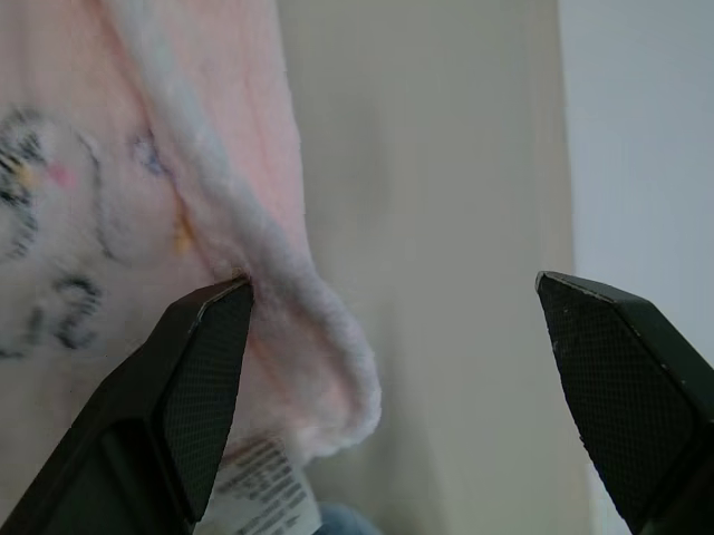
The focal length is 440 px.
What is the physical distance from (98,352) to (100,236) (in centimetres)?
2.3

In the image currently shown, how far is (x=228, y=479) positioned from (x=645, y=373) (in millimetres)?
89

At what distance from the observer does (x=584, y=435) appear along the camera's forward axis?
84 mm

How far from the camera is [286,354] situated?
0.11 meters

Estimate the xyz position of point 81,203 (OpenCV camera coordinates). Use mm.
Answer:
(-53, -13, 86)

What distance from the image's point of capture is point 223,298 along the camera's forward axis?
0.08 m

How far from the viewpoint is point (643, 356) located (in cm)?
6.7

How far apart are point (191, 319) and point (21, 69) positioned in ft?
0.18

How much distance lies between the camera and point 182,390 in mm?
64

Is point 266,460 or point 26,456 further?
point 266,460

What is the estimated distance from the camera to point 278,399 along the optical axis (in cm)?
11.1

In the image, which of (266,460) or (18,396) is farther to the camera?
(266,460)

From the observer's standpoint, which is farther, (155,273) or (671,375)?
(155,273)

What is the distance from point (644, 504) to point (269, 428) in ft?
0.26

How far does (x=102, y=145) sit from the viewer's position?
87 mm

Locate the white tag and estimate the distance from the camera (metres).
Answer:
(262, 485), 0.110 metres

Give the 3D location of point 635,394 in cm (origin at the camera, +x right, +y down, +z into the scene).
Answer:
(4.5, 2.0, 6.9)

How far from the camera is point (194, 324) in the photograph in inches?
2.79
